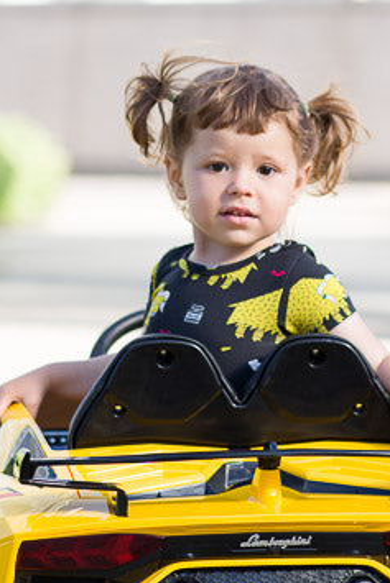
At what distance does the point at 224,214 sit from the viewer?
15.3 feet

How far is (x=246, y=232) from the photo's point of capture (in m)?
4.68

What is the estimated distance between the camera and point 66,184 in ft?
129

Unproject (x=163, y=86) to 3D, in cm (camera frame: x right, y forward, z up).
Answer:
(-8, 493, 53)

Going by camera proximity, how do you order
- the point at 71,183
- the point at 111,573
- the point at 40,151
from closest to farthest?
the point at 111,573
the point at 40,151
the point at 71,183

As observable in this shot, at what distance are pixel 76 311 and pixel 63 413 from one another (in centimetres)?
1081

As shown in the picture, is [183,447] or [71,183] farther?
[71,183]

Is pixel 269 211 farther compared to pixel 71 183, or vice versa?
pixel 71 183

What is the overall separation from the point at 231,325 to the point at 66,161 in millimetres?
31607

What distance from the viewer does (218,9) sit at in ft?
148

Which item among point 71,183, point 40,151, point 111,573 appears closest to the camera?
point 111,573

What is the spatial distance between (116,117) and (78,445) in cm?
4101

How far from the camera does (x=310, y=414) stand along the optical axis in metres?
4.46

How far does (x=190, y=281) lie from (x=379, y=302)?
40.0 ft

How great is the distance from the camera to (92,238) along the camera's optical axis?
78.0ft

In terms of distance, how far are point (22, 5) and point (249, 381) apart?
41661mm

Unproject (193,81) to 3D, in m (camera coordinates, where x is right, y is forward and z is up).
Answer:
(0.00, 4.82, 0.53)

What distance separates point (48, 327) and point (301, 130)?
33.6 feet

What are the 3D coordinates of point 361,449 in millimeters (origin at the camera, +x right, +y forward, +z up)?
(387, 4516, -368)

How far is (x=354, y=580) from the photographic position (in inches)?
164

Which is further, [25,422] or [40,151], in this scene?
[40,151]

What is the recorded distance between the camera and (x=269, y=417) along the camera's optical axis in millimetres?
4455

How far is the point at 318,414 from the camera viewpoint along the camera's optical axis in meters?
4.46
